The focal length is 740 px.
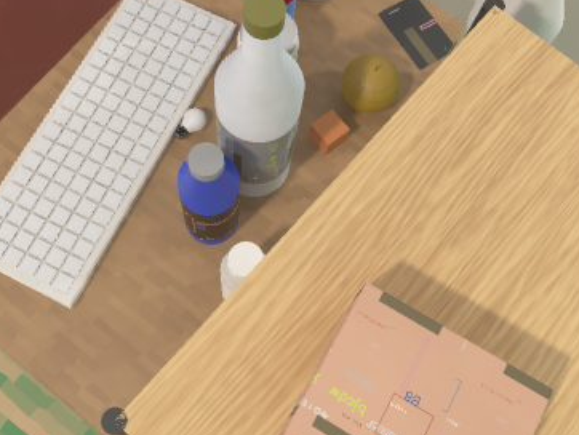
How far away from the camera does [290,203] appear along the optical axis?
2.561 feet

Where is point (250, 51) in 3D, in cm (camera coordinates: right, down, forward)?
(-2.9, -12.2, 53.7)

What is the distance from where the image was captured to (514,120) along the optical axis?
47.2cm

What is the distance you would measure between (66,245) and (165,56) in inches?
9.12

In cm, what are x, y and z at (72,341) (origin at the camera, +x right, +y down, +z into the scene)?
(-21.1, 12.0, 72.5)

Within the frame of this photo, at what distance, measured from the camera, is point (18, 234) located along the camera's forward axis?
73.7 centimetres

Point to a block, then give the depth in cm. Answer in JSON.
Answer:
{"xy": [328, 131], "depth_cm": 77.5}

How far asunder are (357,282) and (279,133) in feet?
0.749

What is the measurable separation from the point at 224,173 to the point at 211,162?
2.6 centimetres

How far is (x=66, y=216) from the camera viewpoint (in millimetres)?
742

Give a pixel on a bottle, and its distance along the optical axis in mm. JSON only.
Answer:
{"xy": [259, 98], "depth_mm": 580}

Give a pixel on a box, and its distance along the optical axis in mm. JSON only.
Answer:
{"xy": [416, 419], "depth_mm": 372}

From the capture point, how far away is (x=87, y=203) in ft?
2.453

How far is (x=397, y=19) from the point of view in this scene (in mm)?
853

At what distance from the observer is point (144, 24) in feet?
2.662

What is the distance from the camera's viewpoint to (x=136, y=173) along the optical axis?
0.761 metres
